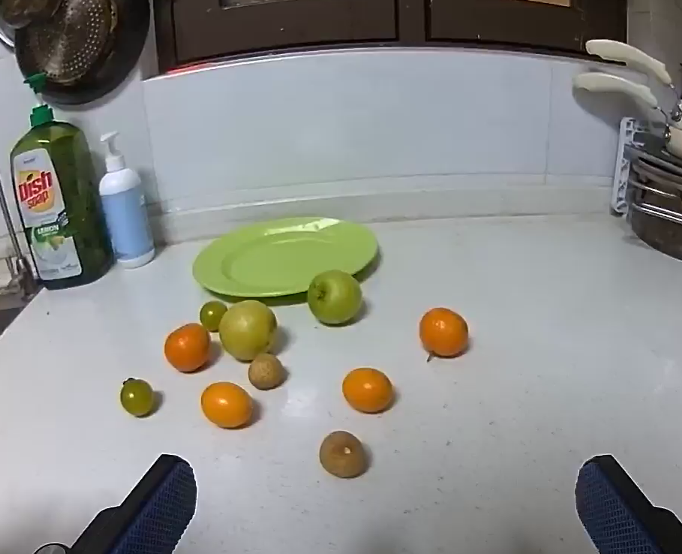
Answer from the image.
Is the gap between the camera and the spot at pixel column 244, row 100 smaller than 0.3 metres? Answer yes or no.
no

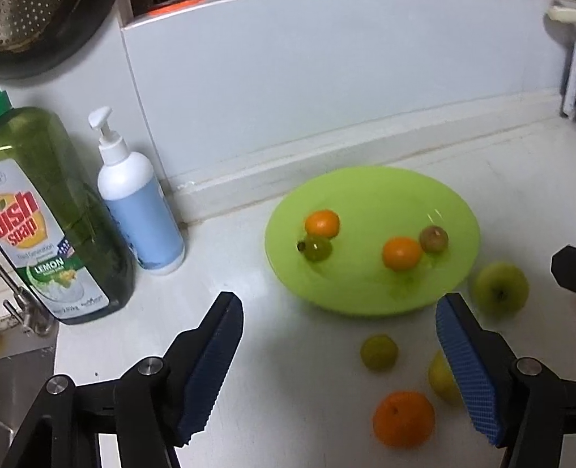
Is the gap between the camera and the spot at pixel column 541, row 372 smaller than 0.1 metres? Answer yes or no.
yes

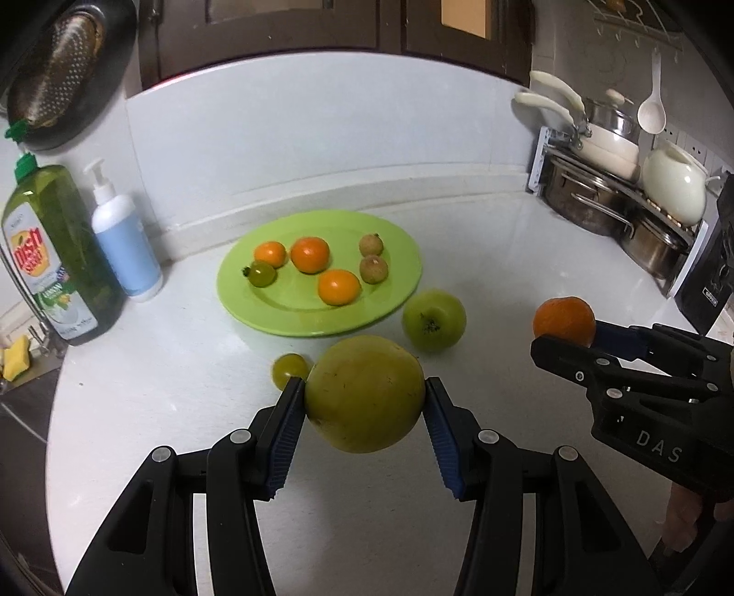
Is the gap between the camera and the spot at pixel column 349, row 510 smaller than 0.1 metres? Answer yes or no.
no

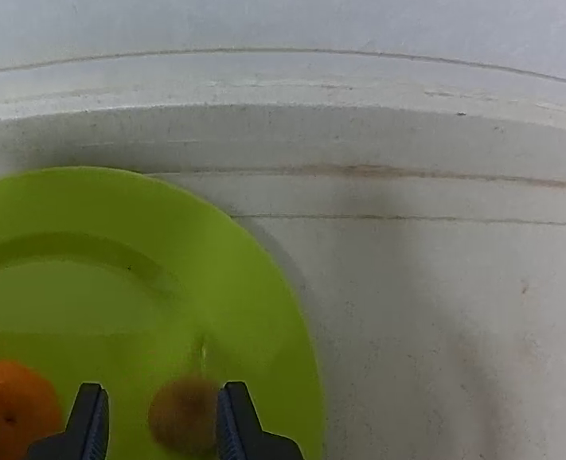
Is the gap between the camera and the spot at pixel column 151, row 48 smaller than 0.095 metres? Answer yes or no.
no

